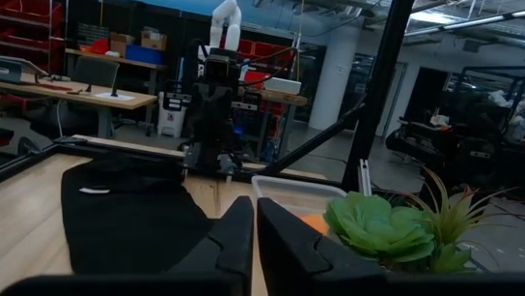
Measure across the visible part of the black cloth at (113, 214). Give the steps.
True size ≈ 22.3 cm
Edges: (63, 216), (203, 213)
Apparent size = √((203 - 63)² + (216 - 213)²) = 140 px
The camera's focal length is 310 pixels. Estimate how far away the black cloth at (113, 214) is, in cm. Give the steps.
Distance from the camera = focal length × true size / apparent size = 310 × 22.3 / 140 = 49.4 cm
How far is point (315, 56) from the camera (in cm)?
479.1
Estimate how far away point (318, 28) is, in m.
4.71
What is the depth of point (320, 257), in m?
0.07
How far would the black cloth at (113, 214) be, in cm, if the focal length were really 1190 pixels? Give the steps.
Distance from the camera = focal length × true size / apparent size = 1190 × 22.3 / 140 = 189.6 cm
